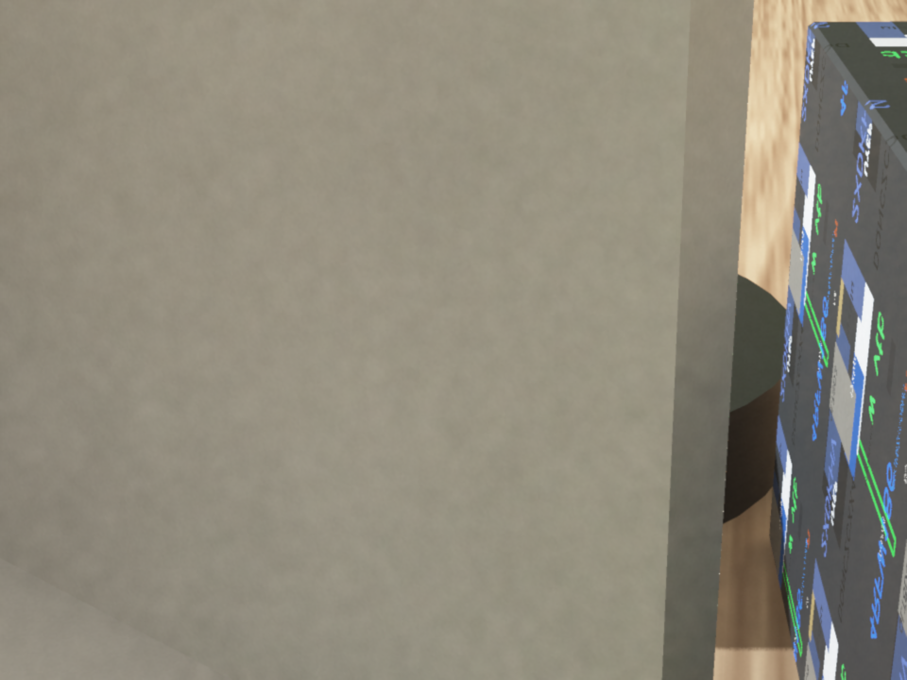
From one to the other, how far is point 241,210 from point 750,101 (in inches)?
16.80

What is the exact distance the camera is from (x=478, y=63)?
0.470 feet

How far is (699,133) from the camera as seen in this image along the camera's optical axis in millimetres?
133

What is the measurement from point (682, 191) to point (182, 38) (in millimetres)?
69

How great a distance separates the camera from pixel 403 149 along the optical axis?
15.4 cm

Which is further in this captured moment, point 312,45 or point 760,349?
point 760,349

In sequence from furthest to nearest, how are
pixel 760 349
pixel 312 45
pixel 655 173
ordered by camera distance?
pixel 760 349
pixel 312 45
pixel 655 173

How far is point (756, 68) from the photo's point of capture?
619 mm

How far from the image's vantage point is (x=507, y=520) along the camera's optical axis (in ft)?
0.534

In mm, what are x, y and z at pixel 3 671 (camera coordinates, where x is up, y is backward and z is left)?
(-50, -213, 68)

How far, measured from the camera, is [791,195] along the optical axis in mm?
454

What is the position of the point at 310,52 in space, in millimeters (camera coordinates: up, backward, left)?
(32, -157, 16)

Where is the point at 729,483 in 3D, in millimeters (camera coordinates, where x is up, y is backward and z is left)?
(-27, -268, -53)

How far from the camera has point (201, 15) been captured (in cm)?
16.6

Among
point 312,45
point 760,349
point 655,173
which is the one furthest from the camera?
point 760,349

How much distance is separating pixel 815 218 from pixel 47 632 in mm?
136

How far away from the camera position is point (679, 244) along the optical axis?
136mm

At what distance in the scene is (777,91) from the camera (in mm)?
581

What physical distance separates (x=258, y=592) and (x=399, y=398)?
1.86 inches

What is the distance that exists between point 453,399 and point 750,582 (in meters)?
0.112

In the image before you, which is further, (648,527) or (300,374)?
(300,374)

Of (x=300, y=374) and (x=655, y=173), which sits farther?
(x=300, y=374)

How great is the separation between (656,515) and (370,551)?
0.045 metres
